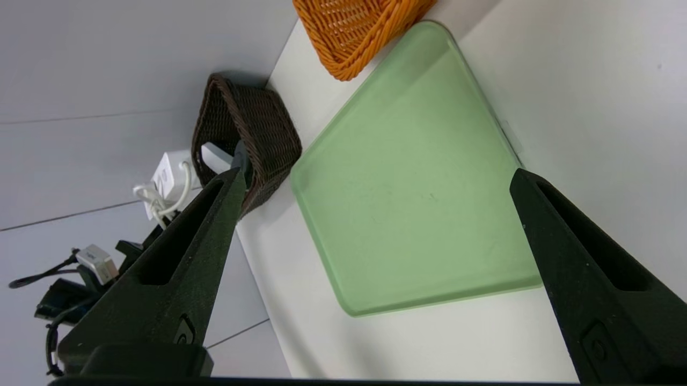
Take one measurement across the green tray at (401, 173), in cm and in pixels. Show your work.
Physical size ≈ 27.5 cm
Edge pixels: (365, 80), (455, 299)
Size in the image = √((455 − 365)² + (299 − 80)²) = 237 px
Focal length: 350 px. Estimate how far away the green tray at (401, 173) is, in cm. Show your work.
Distance from the camera = focal length × physical size / size in the image = 350 × 27.5 / 237 = 40.6 cm
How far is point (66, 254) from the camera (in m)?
0.76
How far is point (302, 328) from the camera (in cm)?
75.6
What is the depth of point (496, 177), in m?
0.32
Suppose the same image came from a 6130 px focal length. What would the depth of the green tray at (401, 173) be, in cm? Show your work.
Distance from the camera = focal length × physical size / size in the image = 6130 × 27.5 / 237 = 711.3 cm
